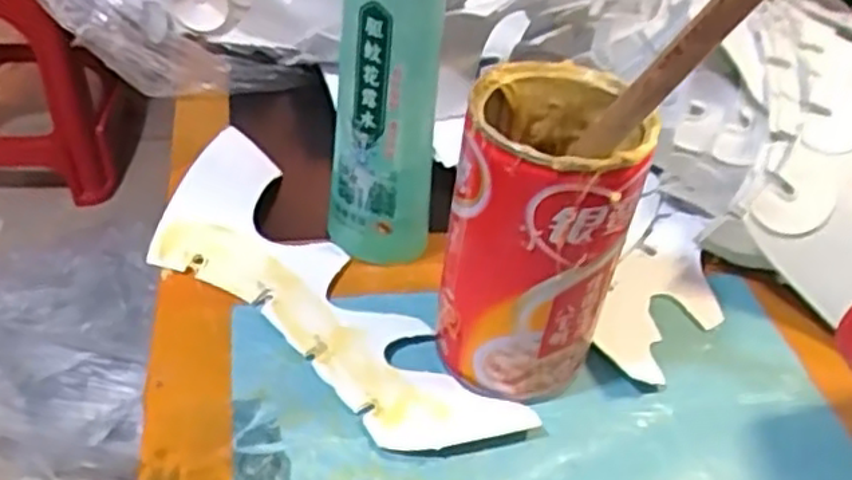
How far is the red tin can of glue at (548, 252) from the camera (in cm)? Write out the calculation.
Edges: (578, 64), (484, 393)
Physical span ≈ 12.9 cm
Span in pixels = √((578 − 484)² + (393 − 64)²) = 342 px
Focal length ≈ 840 px
Depth = focal length × physical span / span in pixels = 840 × 12.9 / 342 = 31.7 cm
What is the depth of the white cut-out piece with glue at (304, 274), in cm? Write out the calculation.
Edges: (212, 140), (516, 433)
Physical span ≈ 18.4 cm
Span in pixels = √((516 − 212)² + (433 − 140)²) = 422 px
Depth = focal length × physical span / span in pixels = 840 × 18.4 / 422 = 36.6 cm
